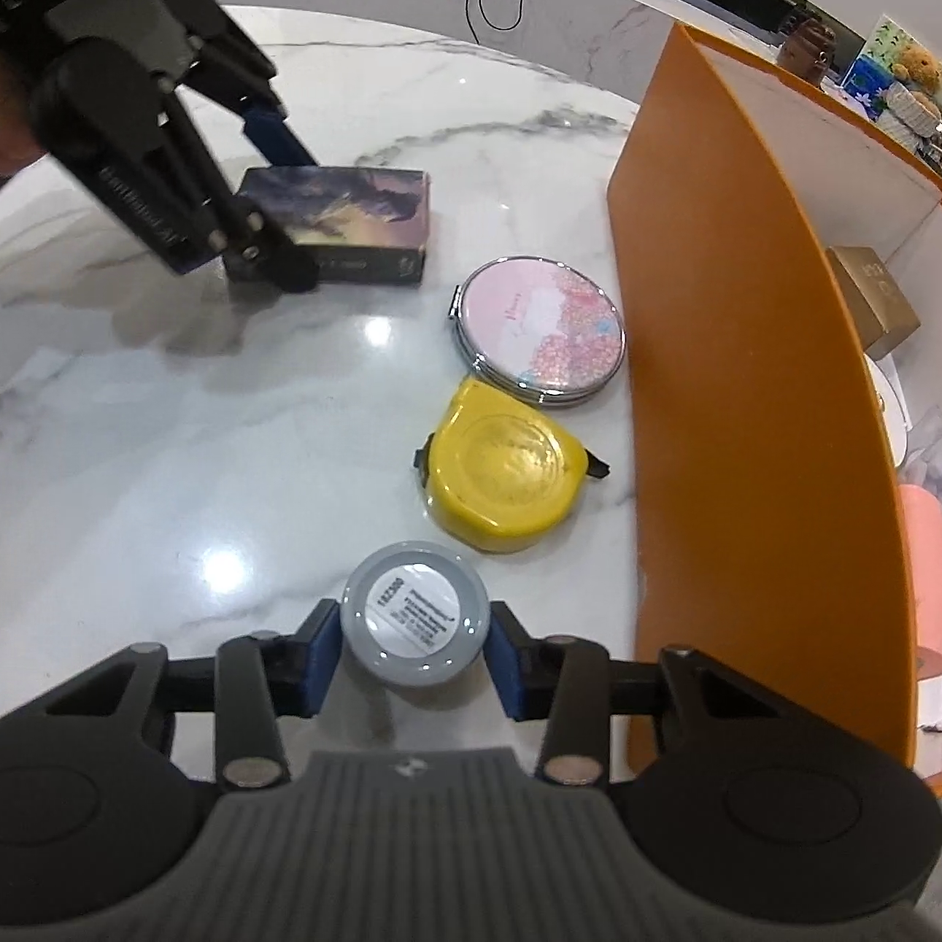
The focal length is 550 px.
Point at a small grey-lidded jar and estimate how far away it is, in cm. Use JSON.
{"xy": [416, 614], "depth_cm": 12.1}
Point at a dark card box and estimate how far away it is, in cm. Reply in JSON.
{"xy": [363, 222], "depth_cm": 21.1}
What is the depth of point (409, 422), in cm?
21.2
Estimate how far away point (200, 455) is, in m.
0.200
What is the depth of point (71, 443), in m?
0.197
